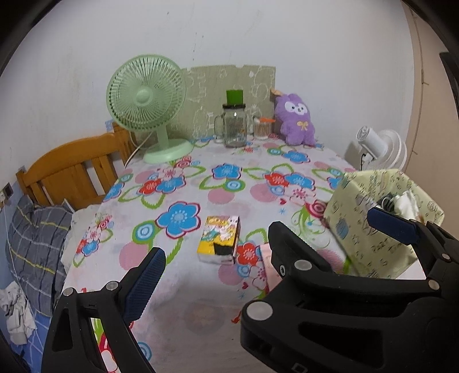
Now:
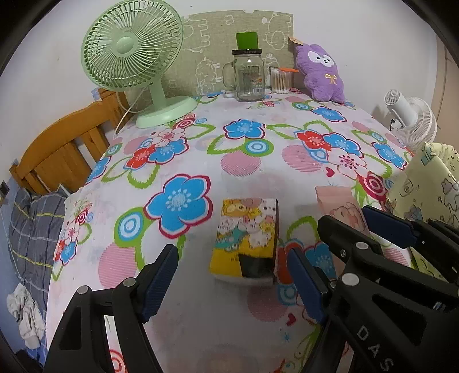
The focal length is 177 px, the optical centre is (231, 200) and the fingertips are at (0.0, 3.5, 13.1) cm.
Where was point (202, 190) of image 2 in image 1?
[195, 212]
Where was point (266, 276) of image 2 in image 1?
[228, 254]
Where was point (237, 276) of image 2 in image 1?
[212, 254]
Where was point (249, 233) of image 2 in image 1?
[220, 233]
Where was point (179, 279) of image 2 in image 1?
[177, 260]
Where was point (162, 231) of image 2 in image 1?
[168, 235]
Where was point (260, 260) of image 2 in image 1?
[225, 247]
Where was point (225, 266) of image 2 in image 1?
[205, 249]
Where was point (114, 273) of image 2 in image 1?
[131, 260]
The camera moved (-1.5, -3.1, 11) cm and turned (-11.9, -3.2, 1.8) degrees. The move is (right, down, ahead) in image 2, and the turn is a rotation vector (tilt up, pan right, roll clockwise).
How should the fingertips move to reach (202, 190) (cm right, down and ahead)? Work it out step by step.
Match in image 1: (195, 212)
Lens distortion: too large to triangulate
Estimated depth: about 20.5 cm
Right of the camera = (x - centre x) * depth / focal length = (202 - 231) * 20.5 / 177 = -3.4 cm
Down from the camera = (y - centre y) * depth / focal length = (190 - 200) * 20.5 / 177 = -1.2 cm
Offset = (right, down, depth) - fingertips = (-3.4, -1.2, 20.5) - (0.0, 3.5, 13.1) = (-3.4, -4.7, 7.4) cm
Between the fingers? no
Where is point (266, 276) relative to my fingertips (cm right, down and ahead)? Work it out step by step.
Match in image 1: (228, 254)
Lens distortion: too large to triangulate
Estimated depth: about 11.5 cm
Right of the camera: about 2.4 cm
Down from the camera: about 5.4 cm
Offset = (right, down, depth) - fingertips = (2.4, 5.4, 11.5) - (0.0, 3.5, 13.1) = (2.4, 1.9, -1.6) cm
Between the fingers? maybe
